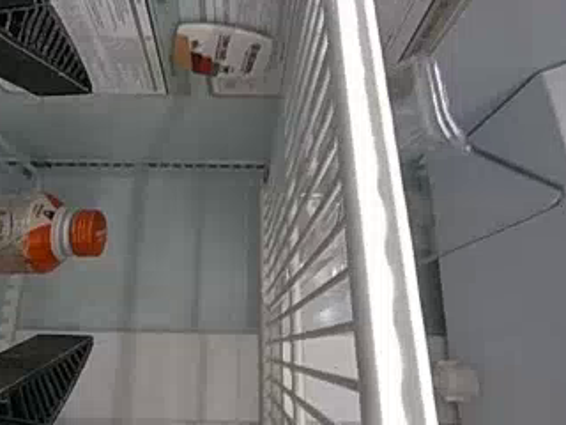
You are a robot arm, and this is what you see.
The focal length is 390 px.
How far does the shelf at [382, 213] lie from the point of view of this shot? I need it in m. 0.099m
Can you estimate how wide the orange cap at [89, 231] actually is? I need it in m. 0.030m
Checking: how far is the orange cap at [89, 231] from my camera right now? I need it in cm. 29.4cm
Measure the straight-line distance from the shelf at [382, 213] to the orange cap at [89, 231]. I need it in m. 0.246m
